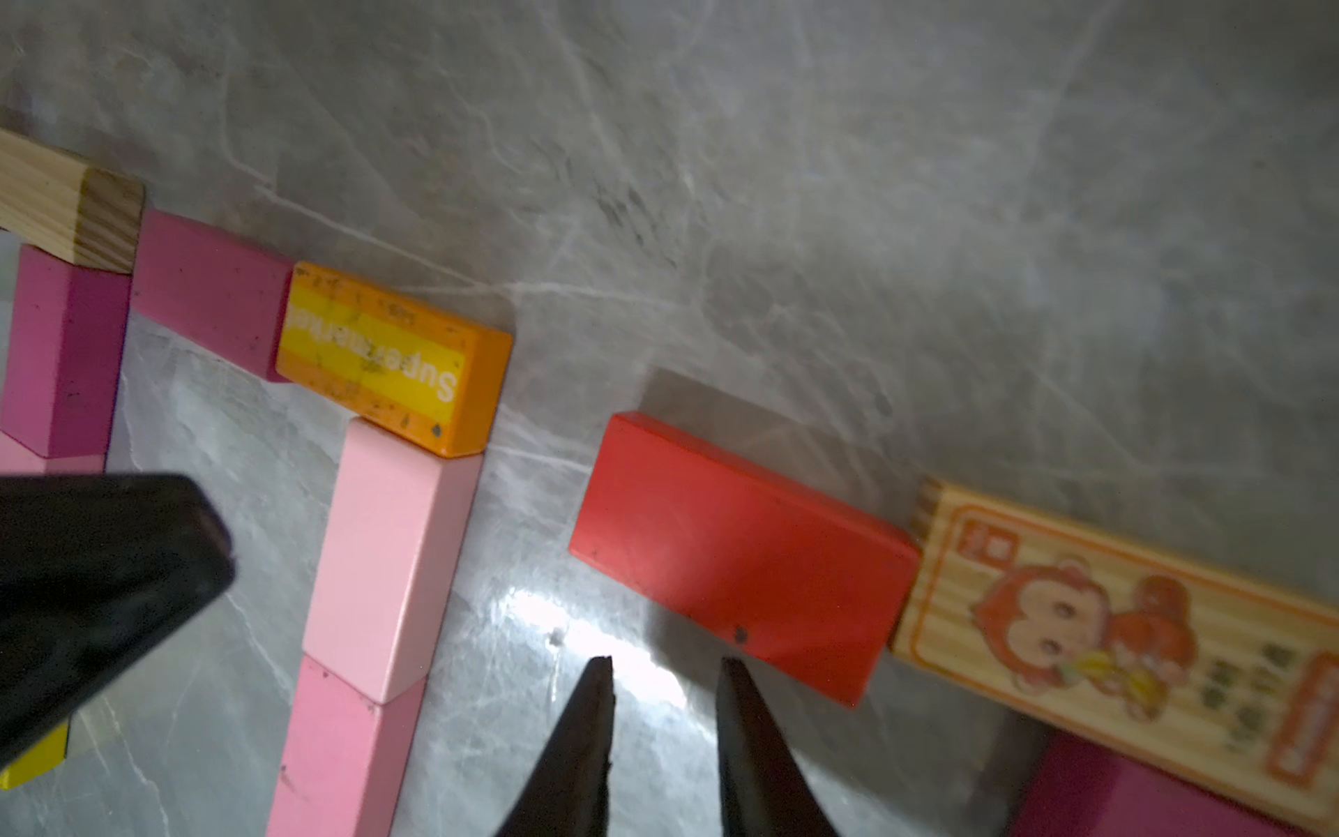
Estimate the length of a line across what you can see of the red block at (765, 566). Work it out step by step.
Actual size: about 6.0 cm
Edge pixels: (588, 482), (893, 627)
Apparent size = sqrt((893 - 588)^2 + (627 - 482)^2) = 338 px
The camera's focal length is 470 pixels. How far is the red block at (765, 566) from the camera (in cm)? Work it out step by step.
Distance from the camera = focal length * actual size / apparent size = 470 * 6.0 / 338 = 8.3 cm
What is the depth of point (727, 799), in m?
0.084
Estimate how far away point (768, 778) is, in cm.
6.5
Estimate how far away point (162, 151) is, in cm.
15.3
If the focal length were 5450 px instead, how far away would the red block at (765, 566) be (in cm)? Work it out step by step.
Distance from the camera = focal length * actual size / apparent size = 5450 * 6.0 / 338 = 96.7 cm
